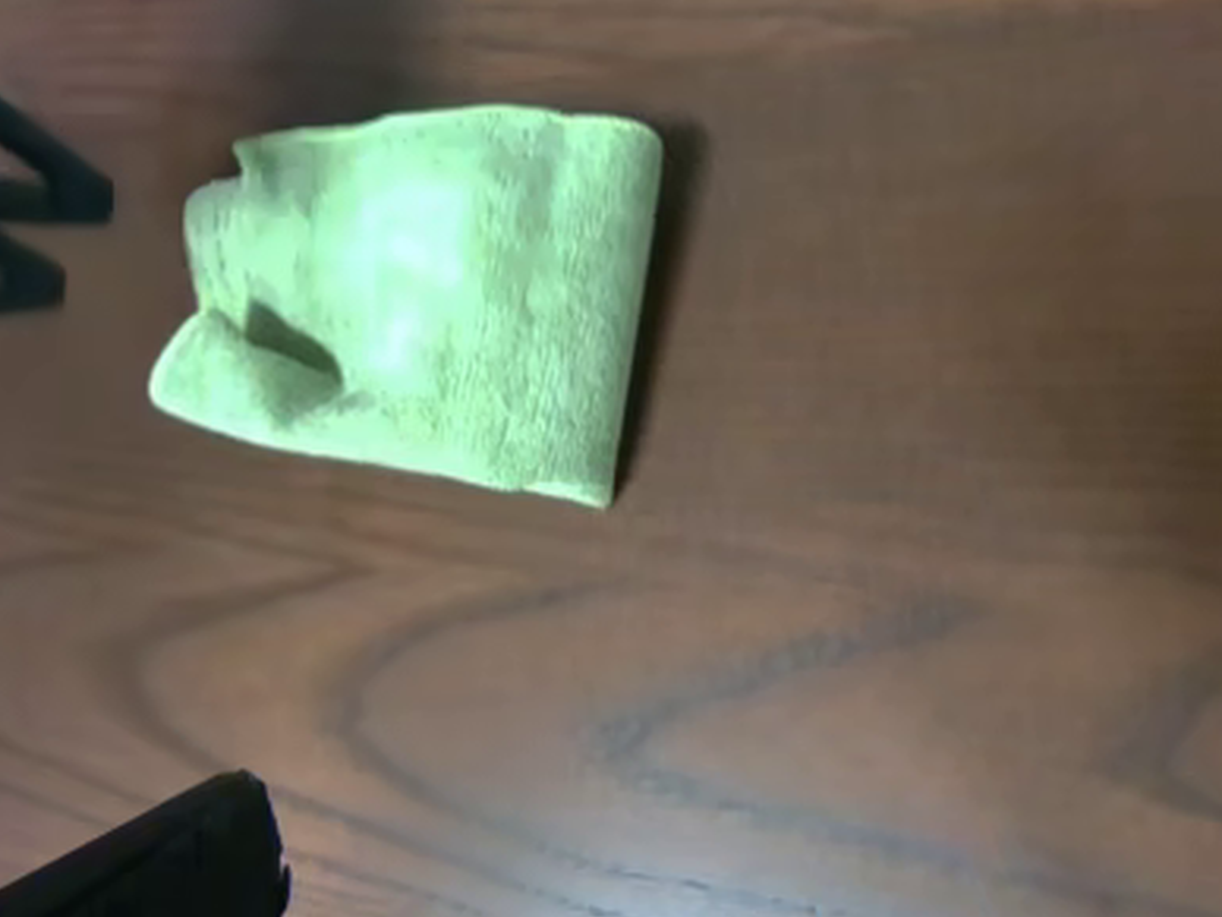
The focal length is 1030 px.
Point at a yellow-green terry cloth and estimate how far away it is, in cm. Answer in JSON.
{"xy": [420, 244], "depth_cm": 30.1}
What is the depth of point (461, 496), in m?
0.322
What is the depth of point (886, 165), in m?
0.308
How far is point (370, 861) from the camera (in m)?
0.300
